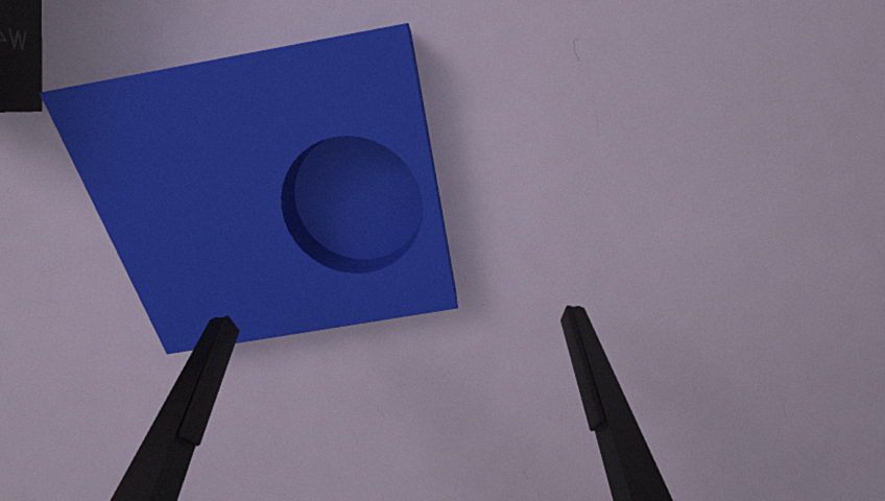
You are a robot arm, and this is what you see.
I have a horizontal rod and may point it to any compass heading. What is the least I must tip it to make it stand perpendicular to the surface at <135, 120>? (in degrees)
About 90°.
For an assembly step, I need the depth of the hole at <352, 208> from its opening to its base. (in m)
About 0.013 metres.
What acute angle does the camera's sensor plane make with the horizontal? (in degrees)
About 20°.
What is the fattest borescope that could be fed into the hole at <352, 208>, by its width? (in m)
About 0.044 metres.
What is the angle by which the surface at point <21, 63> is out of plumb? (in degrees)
About 0°.
